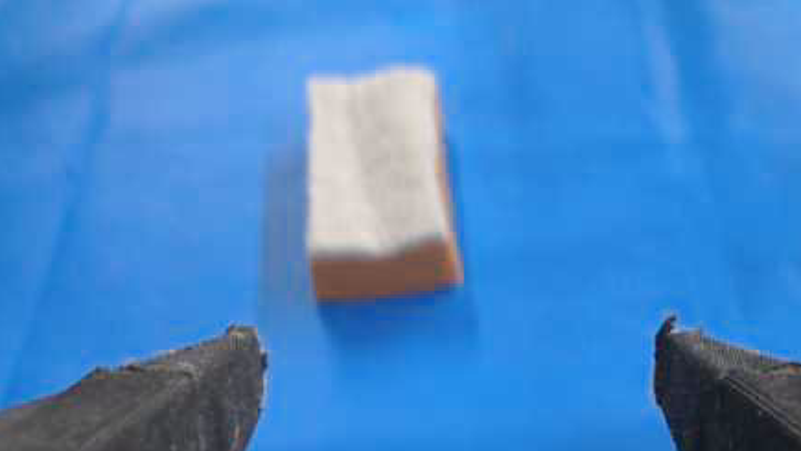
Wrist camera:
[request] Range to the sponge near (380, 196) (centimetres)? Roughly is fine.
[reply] 46
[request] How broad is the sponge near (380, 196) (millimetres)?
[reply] 56
